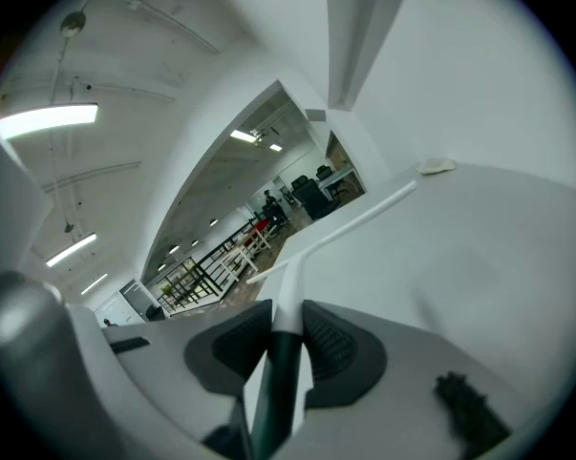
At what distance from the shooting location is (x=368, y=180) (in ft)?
4.476

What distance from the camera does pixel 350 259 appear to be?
413 millimetres

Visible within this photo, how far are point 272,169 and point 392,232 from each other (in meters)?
5.201

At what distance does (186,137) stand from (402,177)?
99.14 inches

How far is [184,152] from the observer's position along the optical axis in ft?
5.561

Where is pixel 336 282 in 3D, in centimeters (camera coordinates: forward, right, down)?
(37.1, 13.3, 14.3)

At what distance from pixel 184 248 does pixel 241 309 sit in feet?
17.446

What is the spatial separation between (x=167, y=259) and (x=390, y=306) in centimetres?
581.0

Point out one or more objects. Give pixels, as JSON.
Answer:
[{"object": "white squeegee blade", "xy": [345, 227]}]

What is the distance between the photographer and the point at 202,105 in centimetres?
137.8

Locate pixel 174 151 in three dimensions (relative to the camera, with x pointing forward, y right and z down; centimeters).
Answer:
(172.5, -177.1, -122.4)

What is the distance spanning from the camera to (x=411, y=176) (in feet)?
1.862

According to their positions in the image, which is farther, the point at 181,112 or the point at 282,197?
the point at 282,197

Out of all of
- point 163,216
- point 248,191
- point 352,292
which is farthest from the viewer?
point 248,191

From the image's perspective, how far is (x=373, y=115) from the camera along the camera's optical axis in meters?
0.788

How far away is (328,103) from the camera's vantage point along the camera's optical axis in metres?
1.038

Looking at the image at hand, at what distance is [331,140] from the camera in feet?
8.991

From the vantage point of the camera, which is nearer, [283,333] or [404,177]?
[283,333]
